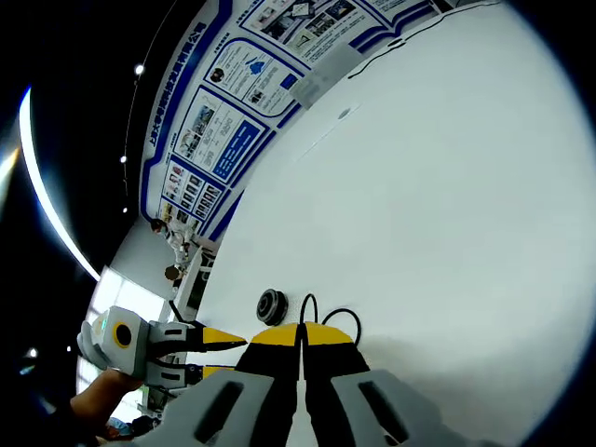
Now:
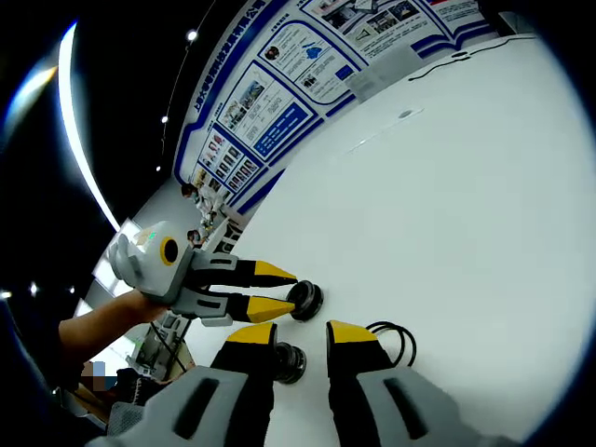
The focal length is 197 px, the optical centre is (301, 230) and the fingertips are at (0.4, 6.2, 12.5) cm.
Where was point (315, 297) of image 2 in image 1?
[280, 302]
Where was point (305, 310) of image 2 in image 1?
[273, 316]
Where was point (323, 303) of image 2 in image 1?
[288, 305]
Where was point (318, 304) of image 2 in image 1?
[284, 308]
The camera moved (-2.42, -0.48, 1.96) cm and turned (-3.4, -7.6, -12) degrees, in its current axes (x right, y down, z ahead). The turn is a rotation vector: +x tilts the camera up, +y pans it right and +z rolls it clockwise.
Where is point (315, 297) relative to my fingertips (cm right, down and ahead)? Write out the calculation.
Match in image 1: (280, 302)
Lens distortion: too large to triangulate
Depth ≈ 19.3 cm
Right of the camera ≈ 1.4 cm
Down from the camera ≈ 6.9 cm
From the fingertips = (right, down, depth) − fingertips = (1.4, 6.9, 19.3) − (0.4, 6.2, 12.5) = (1.0, 0.7, 6.8) cm
Is that point where the fingertips would close? no
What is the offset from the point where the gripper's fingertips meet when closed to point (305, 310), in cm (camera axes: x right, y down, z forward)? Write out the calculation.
Match in image 1: (273, 316)
Lens distortion: too large to triangulate
Depth ≈ 18.8 cm
Right of the camera ≈ 0.4 cm
Down from the camera ≈ 8.1 cm
From the fingertips = (right, down, depth) − fingertips = (0.4, 8.1, 18.8) − (0.4, 6.2, 12.5) = (0.0, 1.9, 6.3) cm
Is that point where the fingertips would close? no
